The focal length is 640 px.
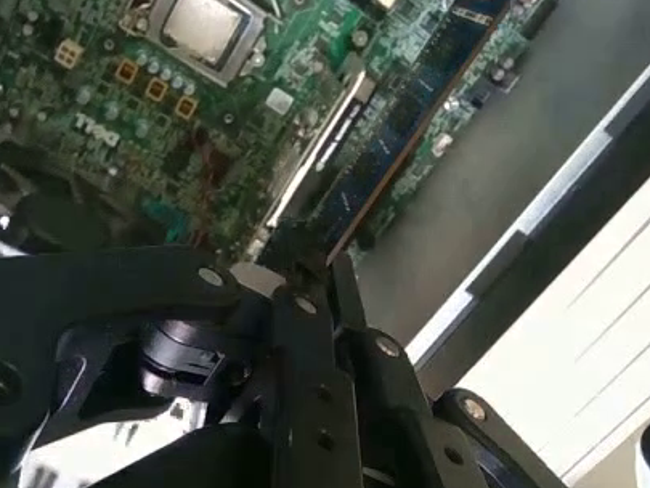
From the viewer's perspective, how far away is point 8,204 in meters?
0.273

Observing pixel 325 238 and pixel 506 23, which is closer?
pixel 325 238

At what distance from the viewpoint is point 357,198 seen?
0.155 meters

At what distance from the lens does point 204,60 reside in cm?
35.2

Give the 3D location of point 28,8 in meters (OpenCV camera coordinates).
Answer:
(-0.158, -0.125, 0.338)

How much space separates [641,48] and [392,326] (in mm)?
172

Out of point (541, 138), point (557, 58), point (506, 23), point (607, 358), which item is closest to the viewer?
point (541, 138)

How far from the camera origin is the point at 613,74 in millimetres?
285

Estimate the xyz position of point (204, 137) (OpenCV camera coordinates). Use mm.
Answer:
(-71, -62, 374)

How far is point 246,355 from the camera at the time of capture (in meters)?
0.111

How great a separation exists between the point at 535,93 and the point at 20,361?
31.5 centimetres

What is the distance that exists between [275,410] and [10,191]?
24.4cm

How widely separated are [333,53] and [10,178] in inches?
7.22

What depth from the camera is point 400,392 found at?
109 millimetres

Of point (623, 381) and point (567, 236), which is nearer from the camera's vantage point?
point (567, 236)

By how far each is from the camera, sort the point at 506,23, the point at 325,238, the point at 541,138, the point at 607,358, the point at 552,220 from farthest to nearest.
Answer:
1. the point at 607,358
2. the point at 506,23
3. the point at 541,138
4. the point at 552,220
5. the point at 325,238

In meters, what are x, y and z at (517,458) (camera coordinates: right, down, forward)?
(0.032, 0.036, 0.105)

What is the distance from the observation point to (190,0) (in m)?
0.339

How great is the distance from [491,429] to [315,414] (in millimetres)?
41

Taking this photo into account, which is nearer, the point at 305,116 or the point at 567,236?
the point at 567,236

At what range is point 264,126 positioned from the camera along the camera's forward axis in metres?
0.377

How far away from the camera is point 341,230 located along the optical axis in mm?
154

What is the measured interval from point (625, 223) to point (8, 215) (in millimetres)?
249
